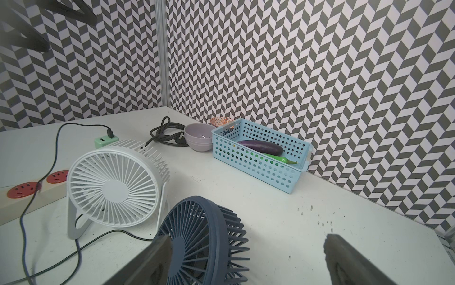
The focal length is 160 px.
### How far is the white fan from the end effector fingertips?
0.24 m

